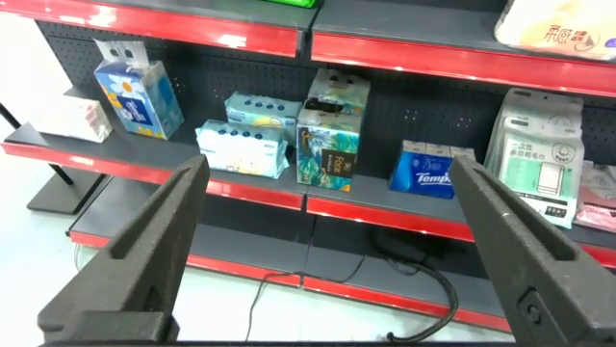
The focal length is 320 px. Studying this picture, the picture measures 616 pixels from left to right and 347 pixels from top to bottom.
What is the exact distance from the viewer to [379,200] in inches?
29.22

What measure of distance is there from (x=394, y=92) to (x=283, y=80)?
0.950ft

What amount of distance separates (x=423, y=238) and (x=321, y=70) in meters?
0.647

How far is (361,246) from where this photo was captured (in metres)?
1.040

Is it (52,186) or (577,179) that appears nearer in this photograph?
(577,179)

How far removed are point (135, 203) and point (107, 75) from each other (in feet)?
1.684

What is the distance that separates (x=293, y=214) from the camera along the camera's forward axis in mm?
1102

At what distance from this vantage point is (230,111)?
800mm

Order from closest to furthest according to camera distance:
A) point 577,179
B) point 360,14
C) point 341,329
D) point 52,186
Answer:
point 360,14
point 577,179
point 341,329
point 52,186

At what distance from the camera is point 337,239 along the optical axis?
1.051 metres

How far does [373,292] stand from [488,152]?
508 millimetres

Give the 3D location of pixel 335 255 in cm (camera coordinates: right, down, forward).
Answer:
(8.8, 24.2, 101.4)

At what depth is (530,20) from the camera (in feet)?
1.373

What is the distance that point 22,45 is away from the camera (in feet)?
4.467

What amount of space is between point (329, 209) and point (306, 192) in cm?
6.8

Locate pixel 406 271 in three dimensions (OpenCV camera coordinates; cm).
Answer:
(31.0, 28.6, 99.4)

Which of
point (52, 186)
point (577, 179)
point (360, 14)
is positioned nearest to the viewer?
point (360, 14)

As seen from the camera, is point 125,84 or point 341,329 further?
point 341,329

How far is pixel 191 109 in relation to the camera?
928mm

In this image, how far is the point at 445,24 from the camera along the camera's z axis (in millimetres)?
488

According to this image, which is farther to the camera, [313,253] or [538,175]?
[313,253]

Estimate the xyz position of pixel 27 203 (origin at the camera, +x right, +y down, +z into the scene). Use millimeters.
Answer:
(-1102, 91, 1235)

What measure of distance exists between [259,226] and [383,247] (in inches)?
16.39
